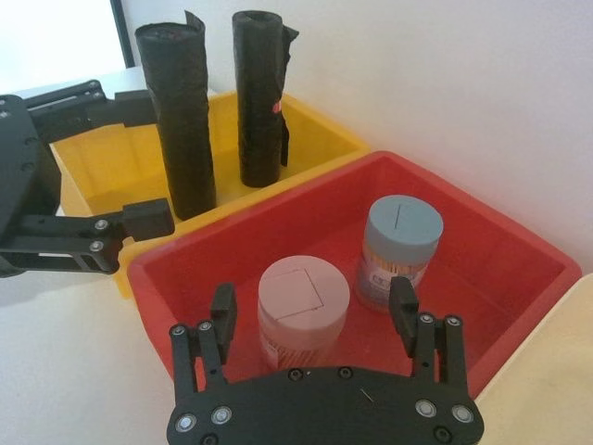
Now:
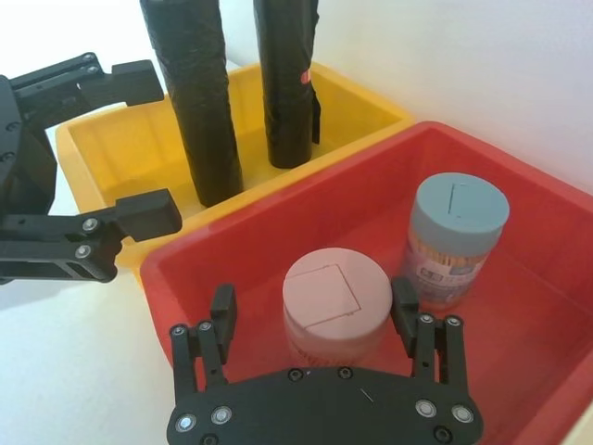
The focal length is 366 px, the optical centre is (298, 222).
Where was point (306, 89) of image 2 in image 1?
[277, 117]
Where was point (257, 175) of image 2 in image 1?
[229, 192]
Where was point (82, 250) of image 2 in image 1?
[95, 245]
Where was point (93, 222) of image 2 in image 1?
[104, 222]
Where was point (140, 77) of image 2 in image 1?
[140, 103]
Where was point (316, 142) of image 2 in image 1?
[284, 164]
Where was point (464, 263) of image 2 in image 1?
[408, 271]
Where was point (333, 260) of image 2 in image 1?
[301, 266]
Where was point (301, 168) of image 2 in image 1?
[271, 187]
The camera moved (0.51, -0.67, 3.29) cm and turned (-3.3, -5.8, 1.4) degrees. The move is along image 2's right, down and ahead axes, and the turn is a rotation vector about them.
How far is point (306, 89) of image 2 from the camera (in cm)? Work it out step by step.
Same point in image 1: (277, 117)
Lens distortion: small
With the camera's turn undone = (277, 117) rotated by (3.3, 5.8, -1.4) degrees = (311, 94)
Disparity in x = 311 - 306 = 5 px, too small to triangulate
Depth by eye ≈ 30.2 cm
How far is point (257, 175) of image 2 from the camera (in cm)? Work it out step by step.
Same point in image 1: (229, 192)
Lens distortion: small
With the camera's turn undone = (229, 192) rotated by (3.3, 5.8, -1.4) degrees = (266, 172)
Disparity in x = 266 - 257 = 9 px, too small to triangulate
Depth by eye ≈ 35.2 cm
